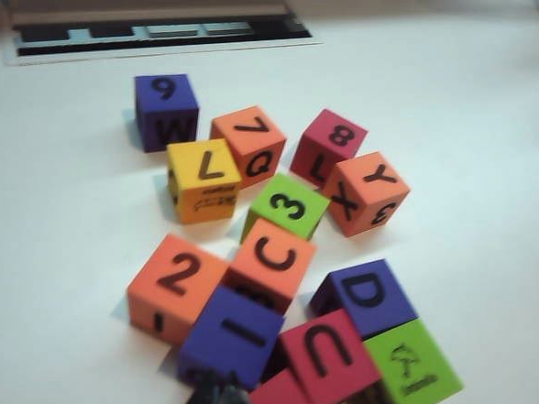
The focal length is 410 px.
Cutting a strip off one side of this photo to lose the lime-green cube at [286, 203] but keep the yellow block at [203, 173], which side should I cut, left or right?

Right

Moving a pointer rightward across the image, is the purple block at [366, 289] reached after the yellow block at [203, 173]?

Yes

